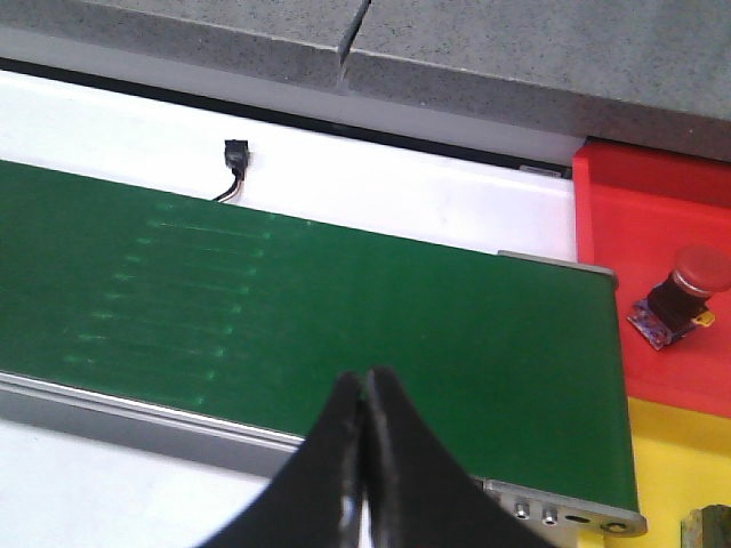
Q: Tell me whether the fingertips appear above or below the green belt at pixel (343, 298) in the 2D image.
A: below
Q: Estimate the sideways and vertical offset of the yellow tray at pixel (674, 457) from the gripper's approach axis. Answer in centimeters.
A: right: 19.4 centimeters, then down: 17.3 centimeters
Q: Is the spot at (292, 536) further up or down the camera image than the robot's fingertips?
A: down
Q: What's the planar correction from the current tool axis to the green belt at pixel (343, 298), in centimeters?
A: left: 1.6 centimeters, then down: 7.0 centimeters
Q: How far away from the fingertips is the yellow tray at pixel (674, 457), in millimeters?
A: around 326 millimeters
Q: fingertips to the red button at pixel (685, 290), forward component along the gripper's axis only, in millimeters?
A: around 244 millimeters
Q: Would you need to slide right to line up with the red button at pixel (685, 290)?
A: yes
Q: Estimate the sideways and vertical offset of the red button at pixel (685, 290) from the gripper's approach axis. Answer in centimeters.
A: right: 20.7 centimeters, then down: 7.7 centimeters
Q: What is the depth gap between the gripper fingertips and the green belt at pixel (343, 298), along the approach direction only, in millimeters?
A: around 212 millimeters
